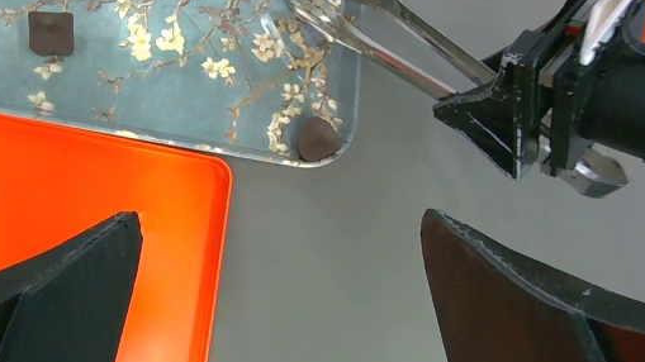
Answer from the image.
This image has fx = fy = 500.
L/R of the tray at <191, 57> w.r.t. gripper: left
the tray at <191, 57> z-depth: 36 cm
